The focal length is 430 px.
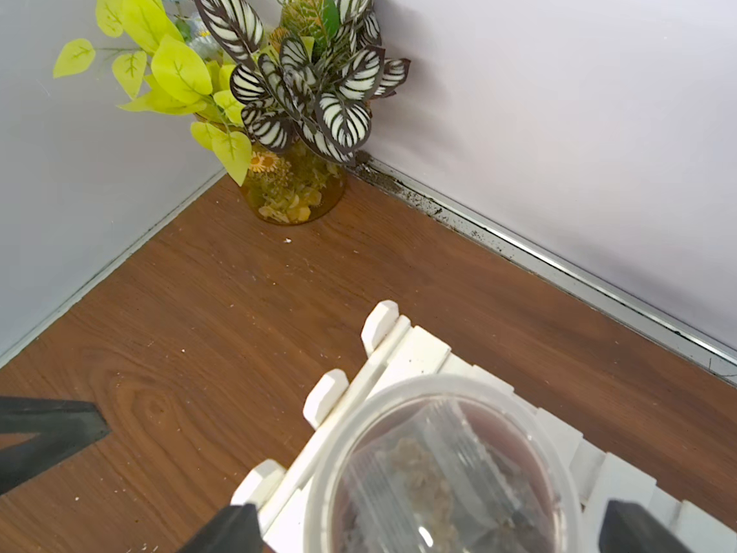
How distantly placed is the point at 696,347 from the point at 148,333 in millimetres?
655

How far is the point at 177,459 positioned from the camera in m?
0.477

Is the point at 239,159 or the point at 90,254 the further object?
the point at 90,254

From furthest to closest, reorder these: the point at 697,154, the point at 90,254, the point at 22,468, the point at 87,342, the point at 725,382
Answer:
the point at 90,254
the point at 87,342
the point at 725,382
the point at 697,154
the point at 22,468

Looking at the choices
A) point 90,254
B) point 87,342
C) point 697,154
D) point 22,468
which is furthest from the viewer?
point 90,254

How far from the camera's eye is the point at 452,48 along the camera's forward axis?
445 millimetres

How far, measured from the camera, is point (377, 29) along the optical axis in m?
0.447

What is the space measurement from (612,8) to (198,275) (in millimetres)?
537

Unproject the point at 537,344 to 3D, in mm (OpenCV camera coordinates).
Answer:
(202, 75, 492)

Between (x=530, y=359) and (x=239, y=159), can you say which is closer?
(x=239, y=159)

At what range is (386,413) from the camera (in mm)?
120

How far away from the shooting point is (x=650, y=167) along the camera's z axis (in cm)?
38.1

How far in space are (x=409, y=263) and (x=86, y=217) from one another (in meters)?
0.417

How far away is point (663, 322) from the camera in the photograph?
482mm

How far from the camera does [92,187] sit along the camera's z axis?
0.584 meters

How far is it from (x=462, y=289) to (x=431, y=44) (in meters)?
0.266

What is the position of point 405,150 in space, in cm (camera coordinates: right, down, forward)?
(5.7, -16.5, 61.5)

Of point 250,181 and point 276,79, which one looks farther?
point 250,181

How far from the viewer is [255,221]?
0.649m

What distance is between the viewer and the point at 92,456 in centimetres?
49.0

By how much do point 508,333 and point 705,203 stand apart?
233mm

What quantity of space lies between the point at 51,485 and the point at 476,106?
1.906ft

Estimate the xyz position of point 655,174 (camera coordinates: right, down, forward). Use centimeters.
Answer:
(27.0, -8.9, 38.1)
